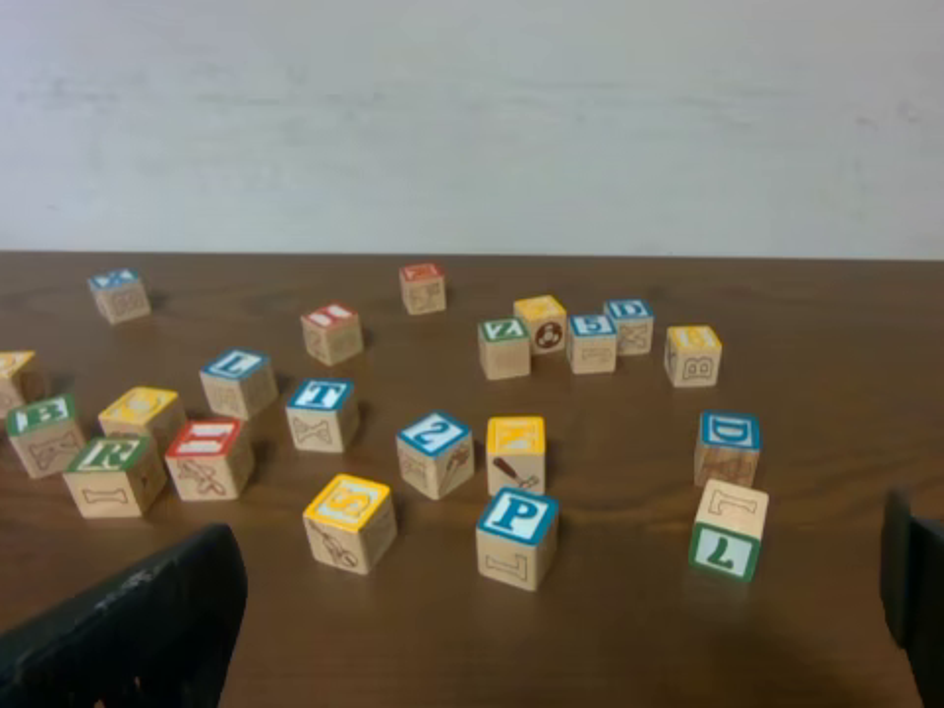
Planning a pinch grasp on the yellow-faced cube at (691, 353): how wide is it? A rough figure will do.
4 centimetres or so.

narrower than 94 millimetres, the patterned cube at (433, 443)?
yes

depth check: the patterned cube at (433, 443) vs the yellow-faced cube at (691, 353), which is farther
That would be the yellow-faced cube.

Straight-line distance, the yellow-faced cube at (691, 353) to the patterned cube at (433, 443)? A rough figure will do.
About 19 centimetres.

